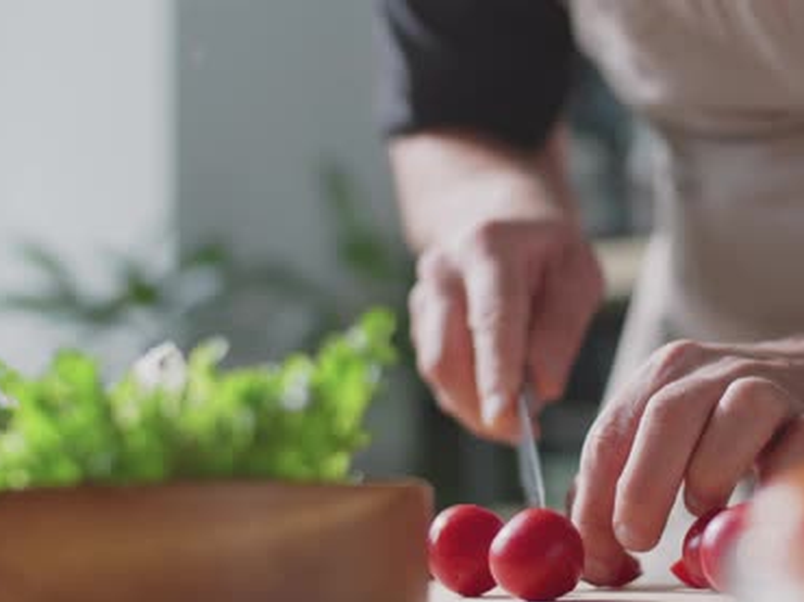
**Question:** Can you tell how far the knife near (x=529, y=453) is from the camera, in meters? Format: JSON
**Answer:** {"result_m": 0.923}

